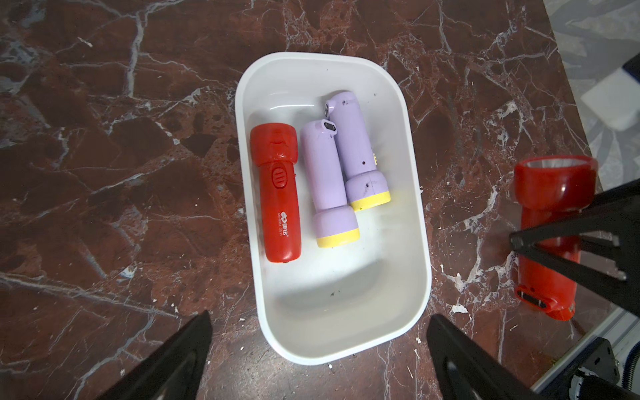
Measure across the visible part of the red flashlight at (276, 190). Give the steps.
Actual size ≈ 12.0 cm
Endpoints: (272, 123), (282, 262)
Size in the image = sqrt((282 - 272)^2 + (262 - 123)^2) = 139 px
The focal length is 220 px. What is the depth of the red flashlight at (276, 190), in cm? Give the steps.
Depth = focal length * actual size / size in the image = 220 * 12.0 / 139 = 19.0 cm
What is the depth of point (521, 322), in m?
0.34
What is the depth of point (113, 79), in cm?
21.2
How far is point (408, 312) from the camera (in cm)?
21.5
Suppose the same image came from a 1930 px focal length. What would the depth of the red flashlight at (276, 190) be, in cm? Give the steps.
Depth = focal length * actual size / size in the image = 1930 * 12.0 / 139 = 166.6 cm
